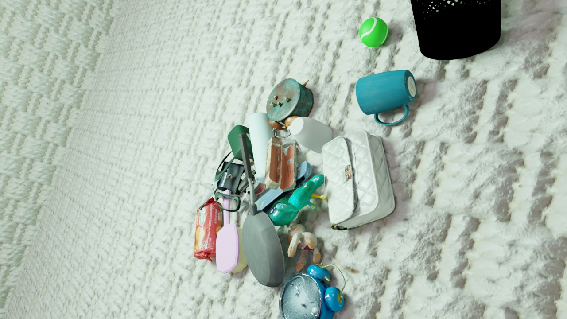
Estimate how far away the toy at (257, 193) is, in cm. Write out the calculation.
Opposite edges: (240, 208), (265, 189)
True span ≈ 8.6 cm
Apparent span = √((265 - 240)² + (208 - 189)²) = 31 px
Focal length ≈ 410 px
Distance = focal length × true span / apparent span = 410 × 8.6 / 31 = 113.7 cm
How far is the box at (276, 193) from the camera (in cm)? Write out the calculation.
Opposite edges: (257, 210), (311, 165)
True span ≈ 17.1 cm
Apparent span = √((311 - 257)² + (210 - 165)²) = 70 px
Distance = focal length × true span / apparent span = 410 × 17.1 / 70 = 100.2 cm
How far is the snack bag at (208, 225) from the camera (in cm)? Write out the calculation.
Opposite edges: (211, 197), (205, 259)
True span ≈ 17.4 cm
Apparent span = √((211 - 205)² + (259 - 197)²) = 62 px
Distance = focal length × true span / apparent span = 410 × 17.4 / 62 = 115.1 cm
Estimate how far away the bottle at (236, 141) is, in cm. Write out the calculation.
Opposite edges: (236, 125), (242, 160)
True span ≈ 10.1 cm
Apparent span = √((242 - 236)² + (160 - 125)²) = 36 px
Distance = focal length × true span / apparent span = 410 × 10.1 / 36 = 115.0 cm
